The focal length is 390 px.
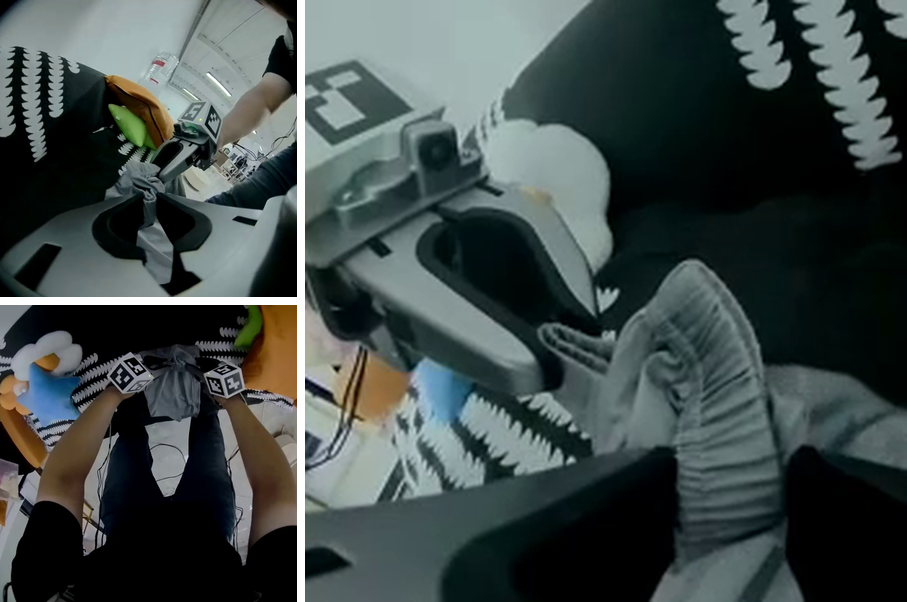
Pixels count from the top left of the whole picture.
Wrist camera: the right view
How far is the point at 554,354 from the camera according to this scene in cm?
15.7

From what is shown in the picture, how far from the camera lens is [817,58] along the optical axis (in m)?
0.24

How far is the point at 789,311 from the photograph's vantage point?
0.888 feet

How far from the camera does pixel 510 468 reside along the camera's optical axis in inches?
16.29

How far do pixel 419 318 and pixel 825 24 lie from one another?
31.7 cm

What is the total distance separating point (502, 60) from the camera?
2.154 ft

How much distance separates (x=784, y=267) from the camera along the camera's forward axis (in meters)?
0.30

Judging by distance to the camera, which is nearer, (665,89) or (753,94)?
(753,94)

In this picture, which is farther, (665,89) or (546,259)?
(665,89)

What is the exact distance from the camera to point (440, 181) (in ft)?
0.66

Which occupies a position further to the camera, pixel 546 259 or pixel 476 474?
pixel 476 474

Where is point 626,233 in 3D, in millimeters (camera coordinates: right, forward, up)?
(26, 533, 91)

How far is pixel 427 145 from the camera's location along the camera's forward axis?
0.19 m

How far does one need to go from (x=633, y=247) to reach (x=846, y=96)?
0.32 m

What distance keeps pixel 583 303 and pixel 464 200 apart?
0.09 metres

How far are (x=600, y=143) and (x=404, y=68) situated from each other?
2.432 feet

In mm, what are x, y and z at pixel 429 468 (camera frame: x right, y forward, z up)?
(-264, 572, -242)
